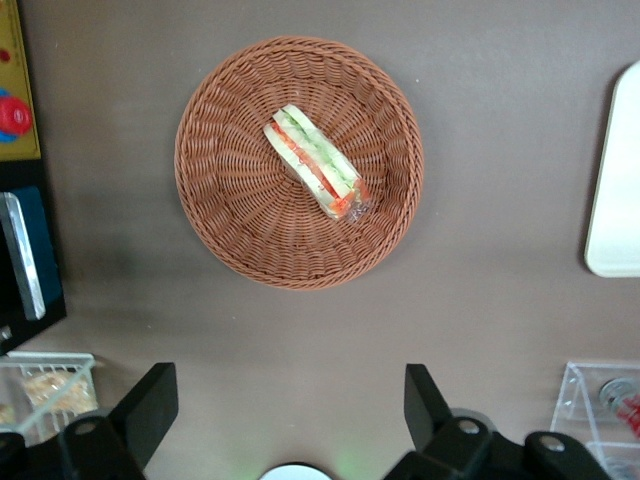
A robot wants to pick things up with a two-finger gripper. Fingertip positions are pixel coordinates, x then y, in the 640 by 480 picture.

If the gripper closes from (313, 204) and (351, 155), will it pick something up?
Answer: Yes

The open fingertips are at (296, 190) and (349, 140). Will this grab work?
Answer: Yes

